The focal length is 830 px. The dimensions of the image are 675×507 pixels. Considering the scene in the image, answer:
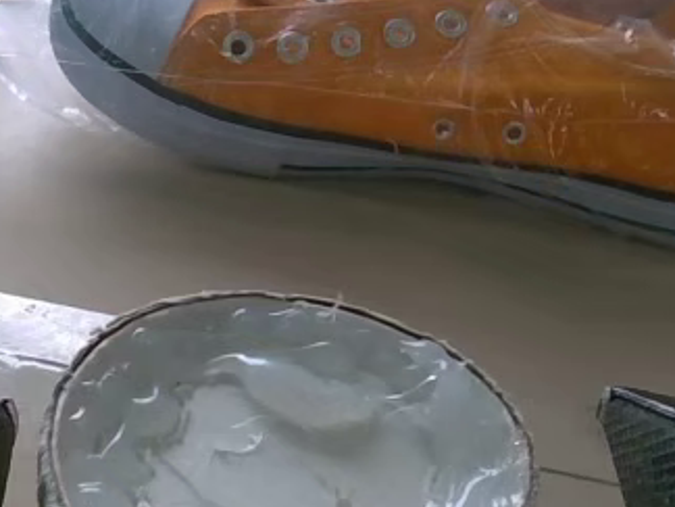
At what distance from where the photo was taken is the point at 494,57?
277 millimetres

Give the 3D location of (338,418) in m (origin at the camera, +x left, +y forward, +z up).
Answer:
(0.000, 0.088, -0.018)

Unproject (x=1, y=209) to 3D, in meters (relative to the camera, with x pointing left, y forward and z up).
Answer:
(0.111, 0.265, 0.015)

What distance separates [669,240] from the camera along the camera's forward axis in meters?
0.30

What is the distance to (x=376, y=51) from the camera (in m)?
0.28

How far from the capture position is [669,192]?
11.11 inches

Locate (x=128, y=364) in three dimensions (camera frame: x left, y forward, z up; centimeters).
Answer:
(2.3, 8.9, -1.2)

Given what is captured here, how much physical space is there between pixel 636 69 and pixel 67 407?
23.9cm

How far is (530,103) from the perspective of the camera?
0.895 feet

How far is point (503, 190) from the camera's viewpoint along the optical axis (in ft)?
0.96

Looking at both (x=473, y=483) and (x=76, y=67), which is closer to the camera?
(x=473, y=483)

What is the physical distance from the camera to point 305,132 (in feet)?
0.92

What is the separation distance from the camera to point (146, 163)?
1.005 feet

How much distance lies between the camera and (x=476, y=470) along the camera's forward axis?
8.3cm

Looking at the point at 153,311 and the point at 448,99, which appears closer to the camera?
the point at 153,311

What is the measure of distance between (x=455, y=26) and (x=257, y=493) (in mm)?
233

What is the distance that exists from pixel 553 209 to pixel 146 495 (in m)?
0.24

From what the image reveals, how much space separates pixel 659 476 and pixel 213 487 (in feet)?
0.16

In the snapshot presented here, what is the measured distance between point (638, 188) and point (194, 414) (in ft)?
0.75

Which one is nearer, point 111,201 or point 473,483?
point 473,483

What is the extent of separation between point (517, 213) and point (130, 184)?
139mm
